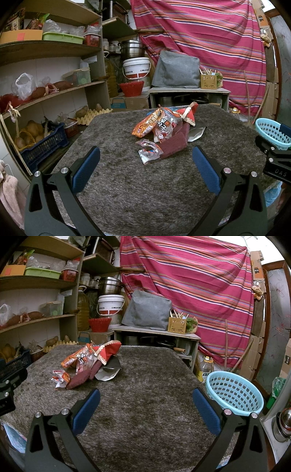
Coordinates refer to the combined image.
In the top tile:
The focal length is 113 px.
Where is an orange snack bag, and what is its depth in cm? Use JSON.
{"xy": [145, 126], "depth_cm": 35.4}
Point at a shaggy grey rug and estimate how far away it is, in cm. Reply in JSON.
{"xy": [127, 190], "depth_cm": 19.1}
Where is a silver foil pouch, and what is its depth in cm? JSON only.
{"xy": [196, 133], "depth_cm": 32.9}
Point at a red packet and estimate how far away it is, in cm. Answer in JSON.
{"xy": [188, 113], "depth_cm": 31.3}
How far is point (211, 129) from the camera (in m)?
0.368
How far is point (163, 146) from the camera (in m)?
0.295
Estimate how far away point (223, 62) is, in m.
0.998
